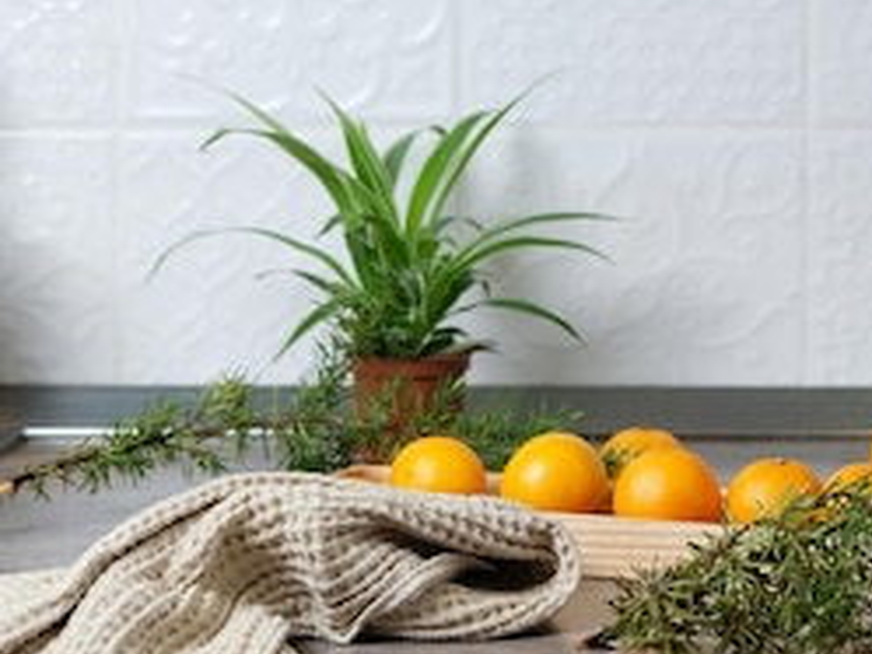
Given the small wooden tray at (674, 540) and the spider plant, the farther one from the lens is the spider plant.
The scene depth at the surface at (180, 578) is 1.51 metres.
Of the surface at (131, 561) and the surface at (246, 12), the more distant from the viewpoint is the surface at (246, 12).
The vector from the surface at (180, 578) to the spider plant at (400, 236) has a length of 0.47 metres.
The surface at (302, 344) has a depth from the camera of 2.07 metres.
Measured point to point, the surface at (302, 344) and the small wooden tray at (674, 540) are 0.49 metres apart.
